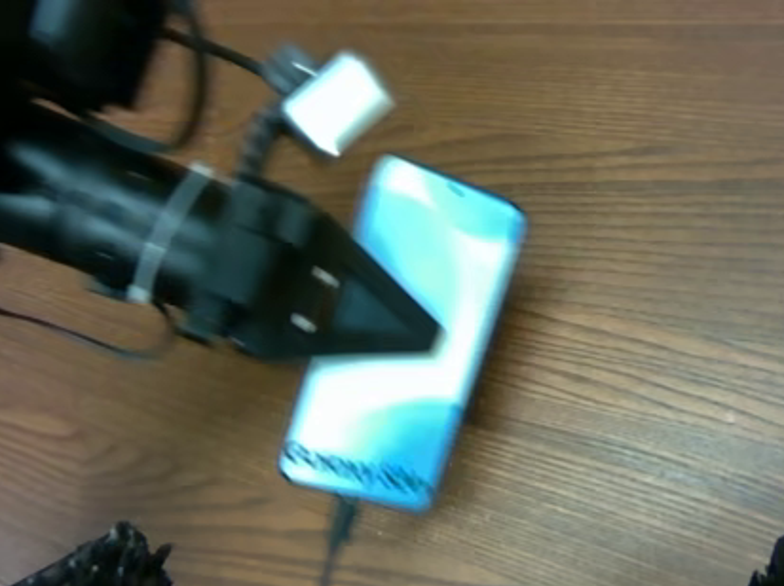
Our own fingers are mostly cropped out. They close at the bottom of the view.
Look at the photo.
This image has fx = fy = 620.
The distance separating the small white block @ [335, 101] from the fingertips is 21.4 centimeters.
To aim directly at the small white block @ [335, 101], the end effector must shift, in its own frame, up.
